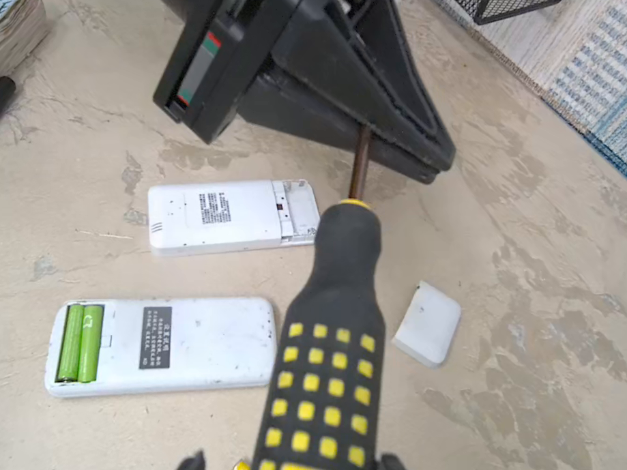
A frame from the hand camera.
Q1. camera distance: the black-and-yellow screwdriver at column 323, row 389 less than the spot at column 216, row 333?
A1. yes

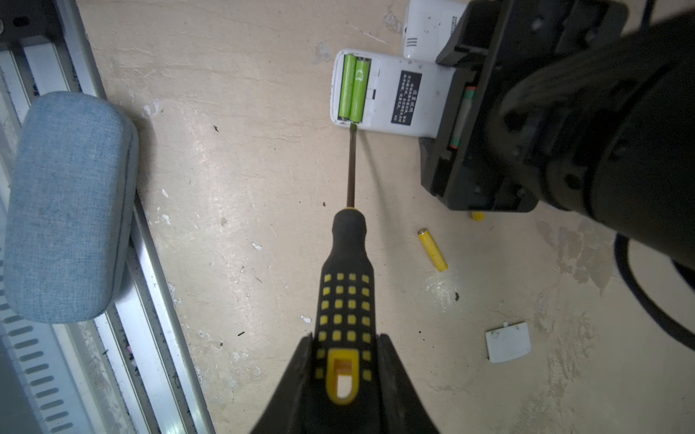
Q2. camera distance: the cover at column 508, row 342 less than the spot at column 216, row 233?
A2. no

